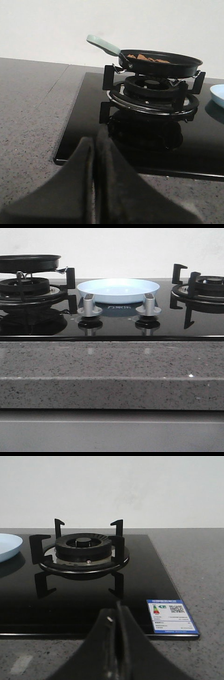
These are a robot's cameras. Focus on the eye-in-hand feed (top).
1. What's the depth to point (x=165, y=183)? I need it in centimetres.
Roughly 24.9 cm.
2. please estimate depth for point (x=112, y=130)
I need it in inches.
It's 13.3 in away.
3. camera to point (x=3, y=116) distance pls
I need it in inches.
Around 13.6 in.
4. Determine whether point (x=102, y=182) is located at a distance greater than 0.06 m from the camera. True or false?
true
